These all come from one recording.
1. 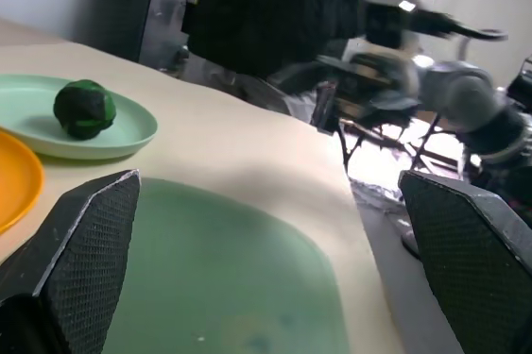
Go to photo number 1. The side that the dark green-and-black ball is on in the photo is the left.
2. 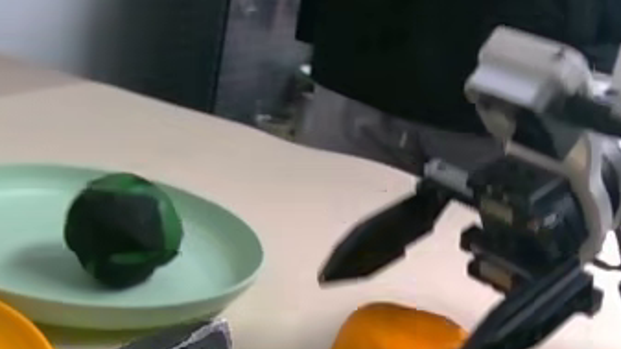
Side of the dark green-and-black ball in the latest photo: left.
